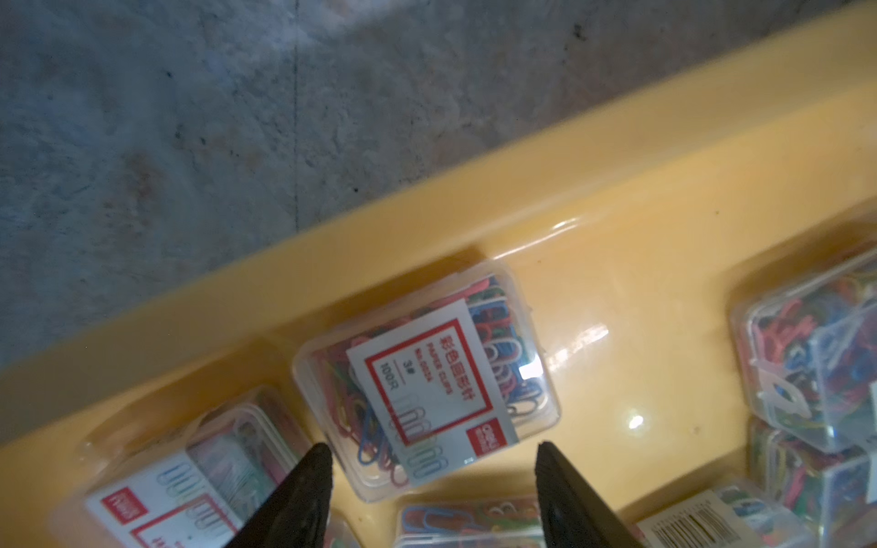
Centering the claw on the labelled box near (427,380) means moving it 0.2 centimetres left and 2.3 centimetres up.
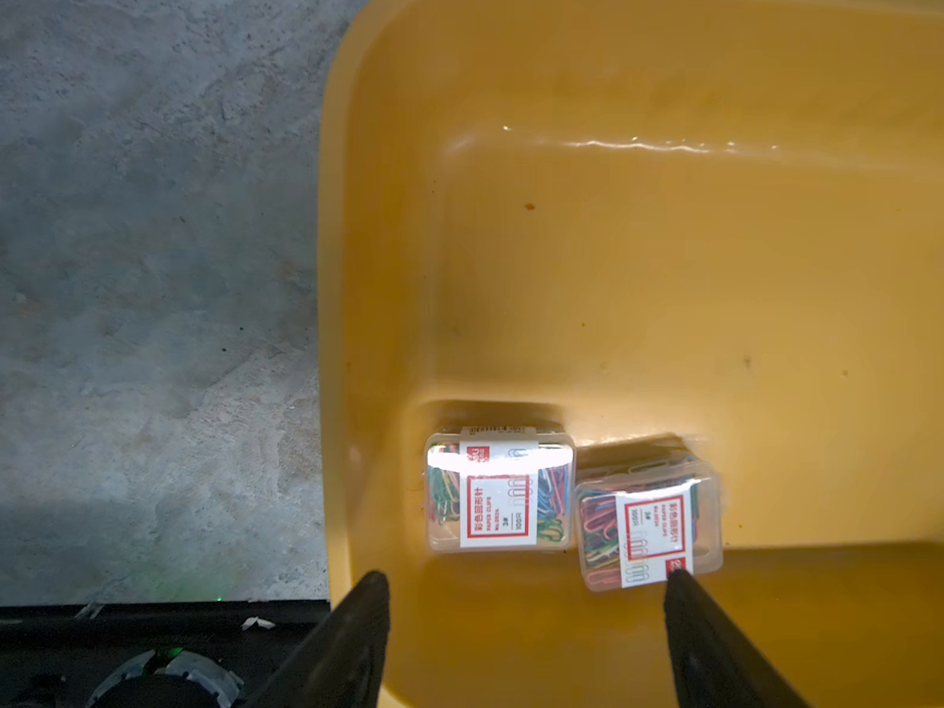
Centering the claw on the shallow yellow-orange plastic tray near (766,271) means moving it 12.2 centimetres right and 3.3 centimetres up.
